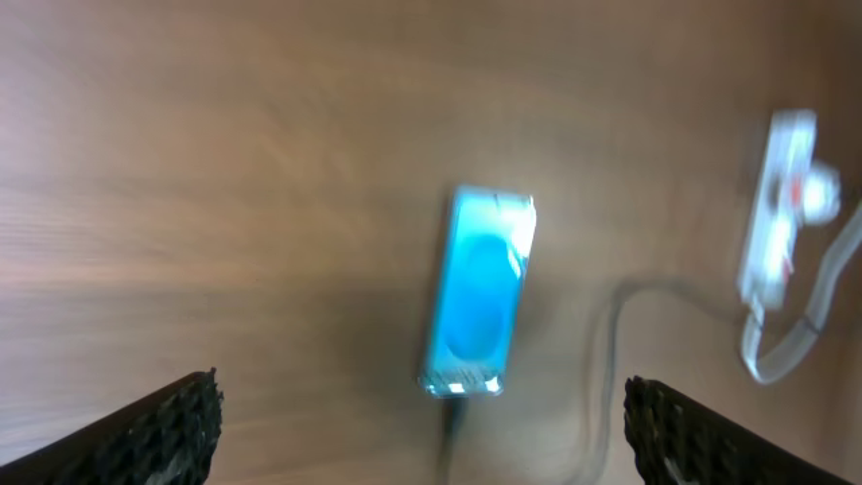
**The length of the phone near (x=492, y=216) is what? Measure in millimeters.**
~153 millimeters.

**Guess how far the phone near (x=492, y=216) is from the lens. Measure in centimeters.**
~30.4 centimeters.

